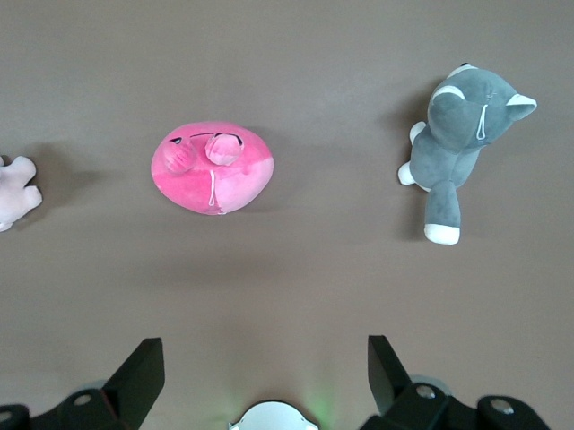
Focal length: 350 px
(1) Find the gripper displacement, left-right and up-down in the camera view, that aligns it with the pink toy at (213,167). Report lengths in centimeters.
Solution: left: 9.1 cm / up: 8.9 cm
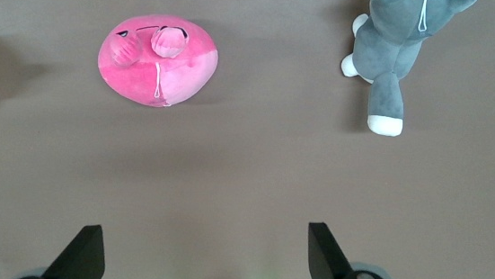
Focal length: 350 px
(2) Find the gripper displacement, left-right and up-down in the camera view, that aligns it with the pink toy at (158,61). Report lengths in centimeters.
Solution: left: 8.7 cm / up: 7.9 cm
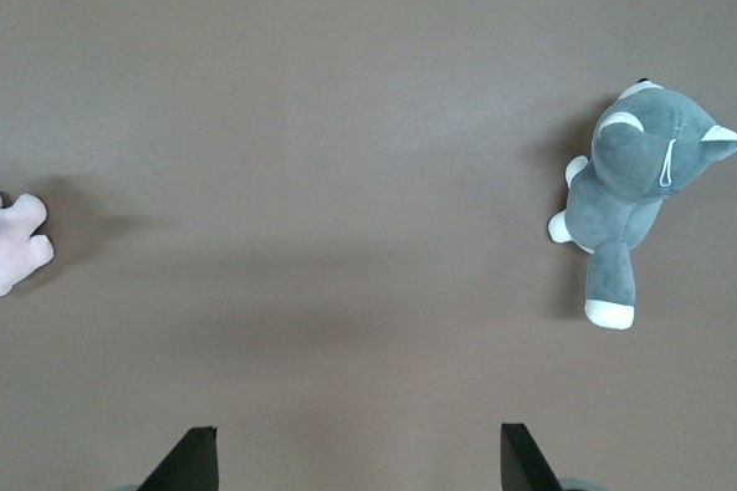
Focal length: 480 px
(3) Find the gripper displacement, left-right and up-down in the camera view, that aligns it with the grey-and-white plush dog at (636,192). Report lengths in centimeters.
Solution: right: 27.1 cm / up: 8.8 cm
